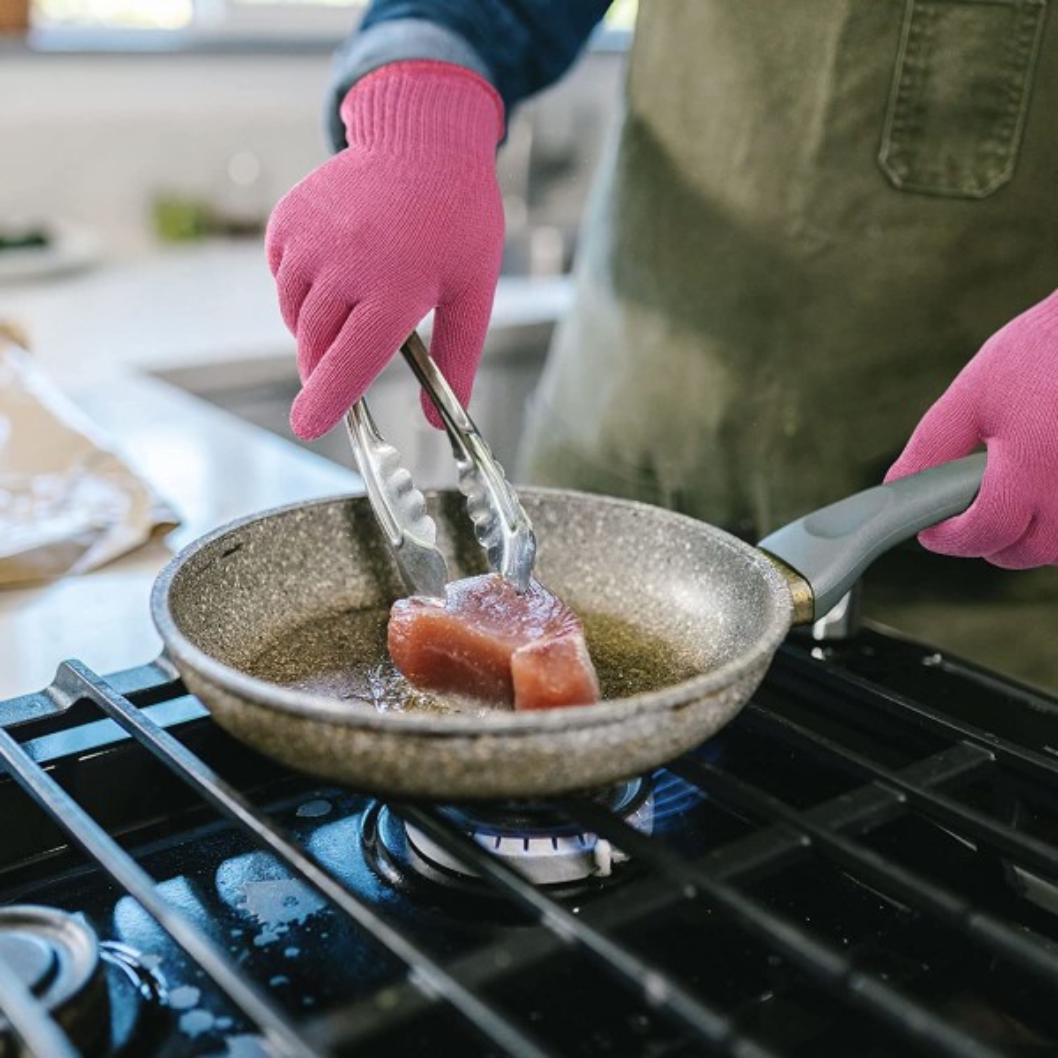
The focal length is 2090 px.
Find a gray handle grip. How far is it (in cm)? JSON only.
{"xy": [870, 526], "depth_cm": 83.3}
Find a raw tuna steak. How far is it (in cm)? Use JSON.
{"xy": [494, 644], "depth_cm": 76.9}
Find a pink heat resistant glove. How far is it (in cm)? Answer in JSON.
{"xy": [394, 237], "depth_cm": 91.6}
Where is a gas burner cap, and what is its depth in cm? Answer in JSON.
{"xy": [535, 840], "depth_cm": 76.9}
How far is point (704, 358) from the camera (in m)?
1.147
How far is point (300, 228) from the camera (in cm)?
91.4
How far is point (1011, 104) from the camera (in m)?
1.032
